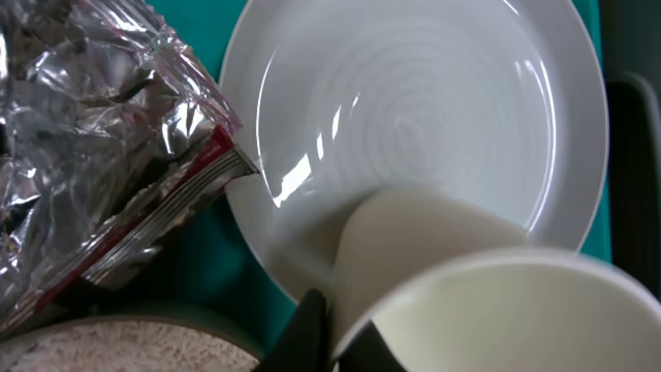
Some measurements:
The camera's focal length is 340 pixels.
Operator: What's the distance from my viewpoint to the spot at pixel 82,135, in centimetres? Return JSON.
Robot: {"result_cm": 8.9}
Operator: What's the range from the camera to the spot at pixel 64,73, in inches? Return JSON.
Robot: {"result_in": 3.4}
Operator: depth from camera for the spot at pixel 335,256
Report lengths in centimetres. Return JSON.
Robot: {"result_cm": 14.9}
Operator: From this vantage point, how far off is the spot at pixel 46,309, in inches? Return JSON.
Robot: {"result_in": 3.8}
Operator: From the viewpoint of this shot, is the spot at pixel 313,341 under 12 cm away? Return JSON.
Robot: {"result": true}
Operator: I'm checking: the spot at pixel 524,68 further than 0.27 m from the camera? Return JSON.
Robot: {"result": false}
